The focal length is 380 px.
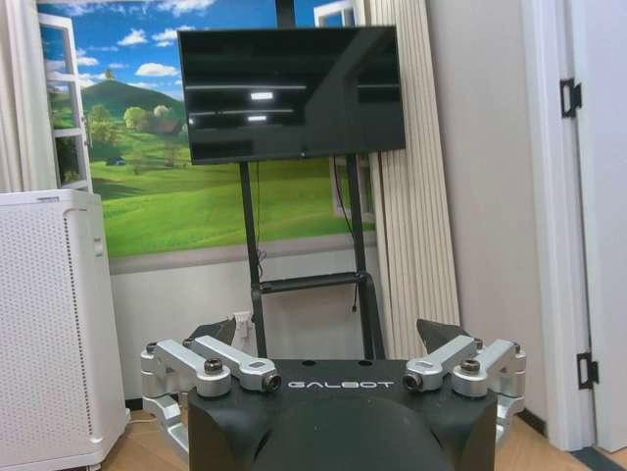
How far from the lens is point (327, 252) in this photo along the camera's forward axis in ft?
6.529

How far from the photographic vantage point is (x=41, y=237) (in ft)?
4.397

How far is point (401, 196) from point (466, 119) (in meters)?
0.449

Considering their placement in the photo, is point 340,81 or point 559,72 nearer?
point 559,72

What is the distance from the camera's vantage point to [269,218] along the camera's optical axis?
1948 millimetres

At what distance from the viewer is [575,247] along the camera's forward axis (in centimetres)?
127.9

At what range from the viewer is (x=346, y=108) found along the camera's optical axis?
1.723 meters

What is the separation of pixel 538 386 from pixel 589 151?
863mm

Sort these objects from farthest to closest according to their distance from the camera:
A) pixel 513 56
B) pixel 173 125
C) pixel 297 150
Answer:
pixel 173 125 → pixel 297 150 → pixel 513 56

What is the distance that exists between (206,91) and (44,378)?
1.268 meters

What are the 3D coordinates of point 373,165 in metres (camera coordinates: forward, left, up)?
(1.877, -0.315, 0.363)

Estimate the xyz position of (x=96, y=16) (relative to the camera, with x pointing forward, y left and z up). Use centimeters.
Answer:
(181.4, 102.0, 107.0)

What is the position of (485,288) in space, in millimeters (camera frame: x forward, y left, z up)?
(1710, -788, -222)

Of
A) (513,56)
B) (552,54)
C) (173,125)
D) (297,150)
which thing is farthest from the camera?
(173,125)

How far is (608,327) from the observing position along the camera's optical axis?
127.9cm

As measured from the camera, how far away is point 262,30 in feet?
5.450

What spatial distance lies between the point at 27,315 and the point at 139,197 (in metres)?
0.730

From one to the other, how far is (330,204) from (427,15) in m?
1.061

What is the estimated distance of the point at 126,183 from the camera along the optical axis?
186.6cm

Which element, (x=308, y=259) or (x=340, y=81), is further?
(x=308, y=259)

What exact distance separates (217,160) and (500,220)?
1204 millimetres

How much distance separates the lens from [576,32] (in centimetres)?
123.0

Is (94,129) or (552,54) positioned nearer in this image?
(552,54)
